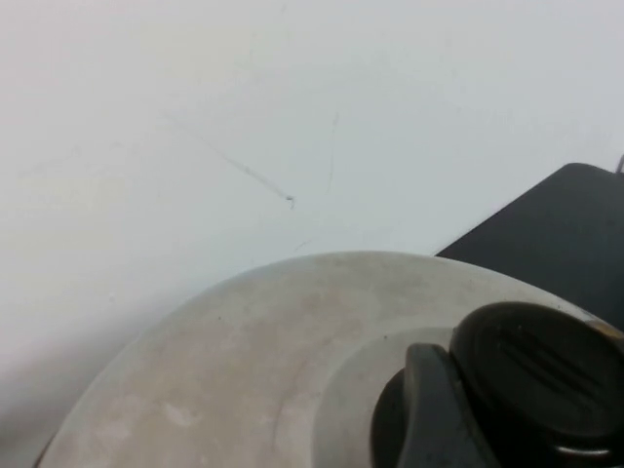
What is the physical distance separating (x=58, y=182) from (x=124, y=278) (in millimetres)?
67

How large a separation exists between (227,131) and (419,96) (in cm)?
16.1

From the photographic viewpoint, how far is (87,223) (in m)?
0.296

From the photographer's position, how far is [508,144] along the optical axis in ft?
1.695

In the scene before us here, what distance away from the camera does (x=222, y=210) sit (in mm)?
346

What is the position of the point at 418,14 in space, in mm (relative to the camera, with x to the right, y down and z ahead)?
(72, -149, 389)

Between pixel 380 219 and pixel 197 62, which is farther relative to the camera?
pixel 380 219

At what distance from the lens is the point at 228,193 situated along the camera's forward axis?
344mm

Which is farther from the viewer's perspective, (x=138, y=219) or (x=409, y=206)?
(x=409, y=206)

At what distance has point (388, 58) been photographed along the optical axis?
1.262 ft

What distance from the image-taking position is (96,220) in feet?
0.978

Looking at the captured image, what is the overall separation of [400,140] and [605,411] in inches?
13.50

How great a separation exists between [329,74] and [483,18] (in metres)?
0.151

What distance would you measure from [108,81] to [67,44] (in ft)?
0.080

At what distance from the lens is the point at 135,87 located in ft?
0.926

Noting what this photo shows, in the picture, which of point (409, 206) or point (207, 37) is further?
point (409, 206)

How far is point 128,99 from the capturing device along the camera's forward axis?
0.283 m

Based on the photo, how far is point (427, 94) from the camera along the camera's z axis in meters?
0.425

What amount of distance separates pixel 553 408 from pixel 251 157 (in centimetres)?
27.2

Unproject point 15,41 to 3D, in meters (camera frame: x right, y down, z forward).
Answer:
(-0.118, -0.081, 0.239)

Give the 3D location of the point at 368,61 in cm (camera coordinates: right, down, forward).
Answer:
(3.8, -11.4, 37.4)
